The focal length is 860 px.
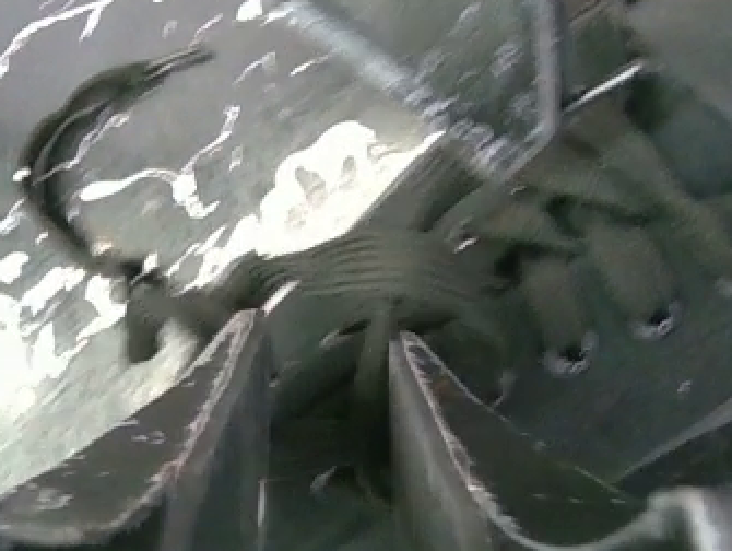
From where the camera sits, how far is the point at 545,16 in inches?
4.61

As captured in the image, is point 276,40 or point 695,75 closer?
point 695,75

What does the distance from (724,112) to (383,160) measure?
0.317ft

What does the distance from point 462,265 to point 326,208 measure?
0.269 ft

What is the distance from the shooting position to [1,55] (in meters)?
0.298

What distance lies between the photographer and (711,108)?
0.523ft

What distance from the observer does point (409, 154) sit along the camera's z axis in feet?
0.756

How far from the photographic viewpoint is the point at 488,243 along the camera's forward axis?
0.166 m

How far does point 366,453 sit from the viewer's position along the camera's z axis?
154 millimetres

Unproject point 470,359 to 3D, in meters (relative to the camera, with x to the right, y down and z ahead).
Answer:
(0.019, 0.015, 0.158)

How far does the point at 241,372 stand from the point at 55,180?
184 millimetres

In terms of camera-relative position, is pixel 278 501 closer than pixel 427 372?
No

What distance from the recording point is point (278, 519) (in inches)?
6.17

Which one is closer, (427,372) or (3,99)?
(427,372)

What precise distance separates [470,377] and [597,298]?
1.06 inches

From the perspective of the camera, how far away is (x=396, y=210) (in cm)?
19.0

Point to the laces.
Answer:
(385,278)

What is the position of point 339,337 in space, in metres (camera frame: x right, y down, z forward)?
(-0.005, 0.011, 0.156)
